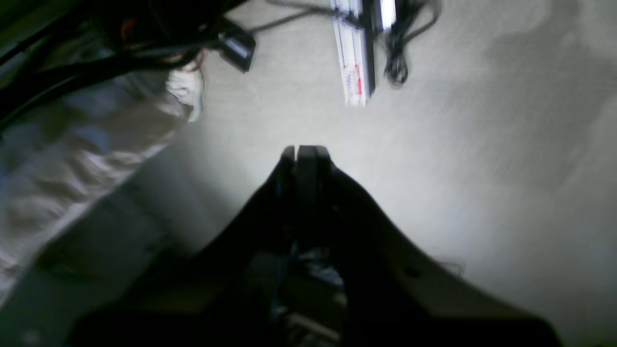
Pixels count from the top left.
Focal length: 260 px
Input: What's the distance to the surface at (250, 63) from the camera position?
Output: Roughly 16.9 in.
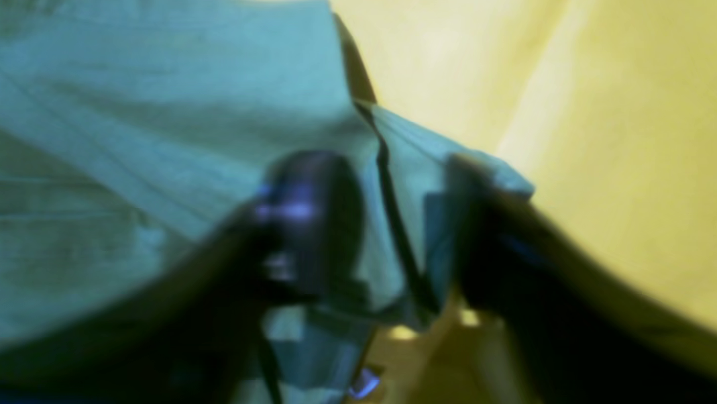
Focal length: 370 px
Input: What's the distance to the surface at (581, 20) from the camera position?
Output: Roughly 5.6 in.
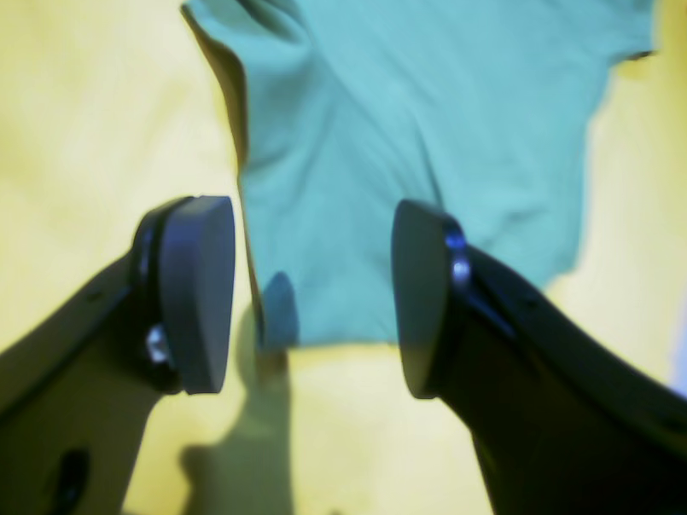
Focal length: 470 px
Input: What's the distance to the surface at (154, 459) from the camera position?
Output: Roughly 5.7 in.
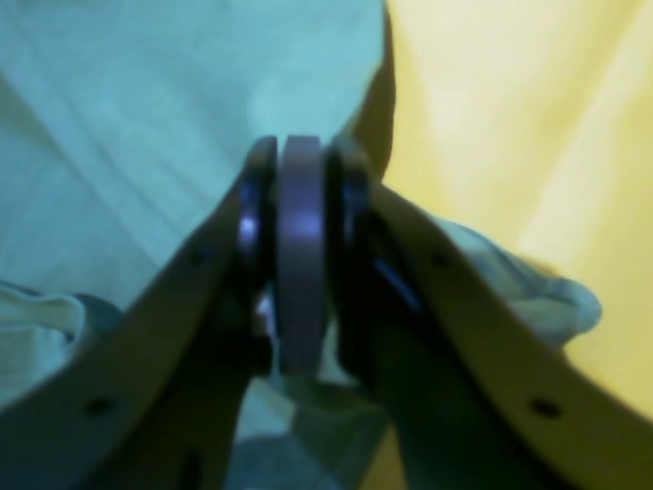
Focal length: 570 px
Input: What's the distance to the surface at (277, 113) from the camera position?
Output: Roughly 6.3 in.
